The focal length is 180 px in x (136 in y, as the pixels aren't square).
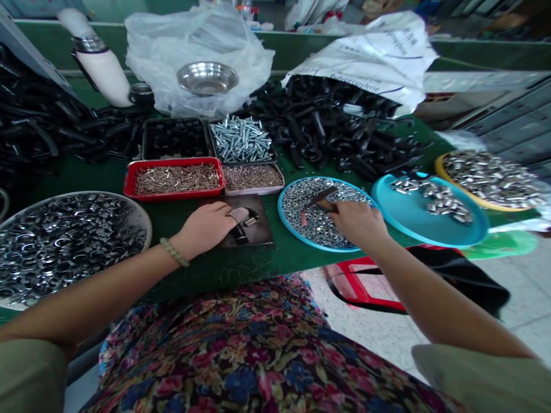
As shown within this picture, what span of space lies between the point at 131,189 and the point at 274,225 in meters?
0.33

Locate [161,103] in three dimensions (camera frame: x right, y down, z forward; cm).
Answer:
(-33.9, -41.2, 45.1)

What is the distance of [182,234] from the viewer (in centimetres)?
24.8

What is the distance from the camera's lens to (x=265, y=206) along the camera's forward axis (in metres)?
0.44

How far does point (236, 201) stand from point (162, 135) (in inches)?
12.42

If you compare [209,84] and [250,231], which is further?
[209,84]

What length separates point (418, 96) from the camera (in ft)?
2.22

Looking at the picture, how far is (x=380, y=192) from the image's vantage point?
573mm

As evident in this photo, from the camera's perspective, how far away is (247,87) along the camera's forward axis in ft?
1.79

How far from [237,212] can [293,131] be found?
399mm

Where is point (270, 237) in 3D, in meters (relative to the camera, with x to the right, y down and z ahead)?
(-0.013, 0.087, 0.392)

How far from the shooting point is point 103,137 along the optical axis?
35.9 cm

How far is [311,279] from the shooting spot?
1198mm

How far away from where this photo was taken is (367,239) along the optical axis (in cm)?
35.2

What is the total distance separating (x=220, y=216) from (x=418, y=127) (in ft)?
3.06

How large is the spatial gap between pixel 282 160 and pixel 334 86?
0.47 metres

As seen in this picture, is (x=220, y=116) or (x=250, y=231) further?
(x=220, y=116)

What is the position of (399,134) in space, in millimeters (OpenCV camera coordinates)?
(461, -367, 776)

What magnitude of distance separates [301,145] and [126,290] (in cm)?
57.5

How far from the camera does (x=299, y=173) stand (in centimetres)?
52.3
